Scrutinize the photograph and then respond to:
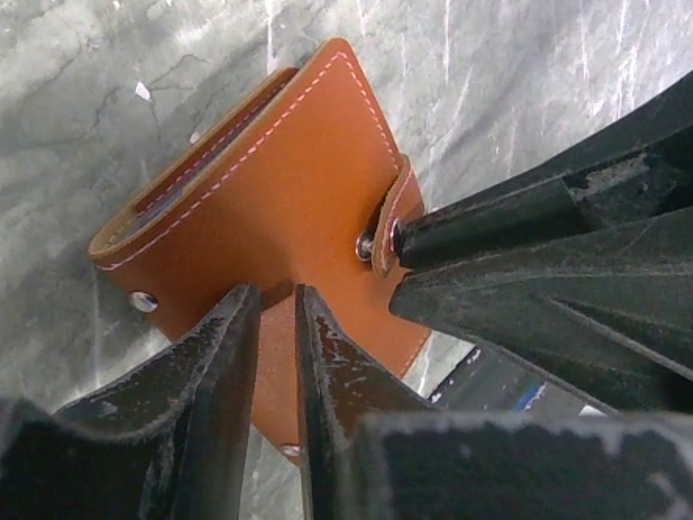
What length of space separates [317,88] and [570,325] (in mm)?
83

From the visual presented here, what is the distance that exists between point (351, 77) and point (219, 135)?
0.036m

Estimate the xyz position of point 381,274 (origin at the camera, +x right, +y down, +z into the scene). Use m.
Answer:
(0.010, 0.004, 0.176)

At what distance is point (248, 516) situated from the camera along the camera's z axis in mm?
199

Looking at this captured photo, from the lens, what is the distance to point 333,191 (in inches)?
6.20

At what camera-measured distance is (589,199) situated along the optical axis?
152 mm

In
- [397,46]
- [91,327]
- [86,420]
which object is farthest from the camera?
[397,46]

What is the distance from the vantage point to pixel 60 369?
0.136 meters

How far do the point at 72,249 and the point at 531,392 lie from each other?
0.844 ft

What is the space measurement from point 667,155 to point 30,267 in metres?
0.142

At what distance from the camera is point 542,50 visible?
25.0 cm

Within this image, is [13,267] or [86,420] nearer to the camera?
[86,420]

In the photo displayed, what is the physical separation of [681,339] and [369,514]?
13.4 cm

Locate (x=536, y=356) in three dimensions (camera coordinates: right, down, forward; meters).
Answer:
(0.048, 0.024, 0.161)

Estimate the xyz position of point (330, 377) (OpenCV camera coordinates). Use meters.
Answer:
(-0.003, 0.017, 0.090)

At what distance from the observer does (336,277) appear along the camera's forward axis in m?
0.168

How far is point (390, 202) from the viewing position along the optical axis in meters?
0.169

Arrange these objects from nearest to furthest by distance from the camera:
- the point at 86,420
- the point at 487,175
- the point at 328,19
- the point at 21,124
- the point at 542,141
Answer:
the point at 86,420
the point at 21,124
the point at 328,19
the point at 487,175
the point at 542,141

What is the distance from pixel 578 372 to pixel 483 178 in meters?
0.103

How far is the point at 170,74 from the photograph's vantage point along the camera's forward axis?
13.6 centimetres

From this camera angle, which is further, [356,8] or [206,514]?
[356,8]

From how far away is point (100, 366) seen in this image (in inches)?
5.65

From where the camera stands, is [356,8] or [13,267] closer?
[13,267]
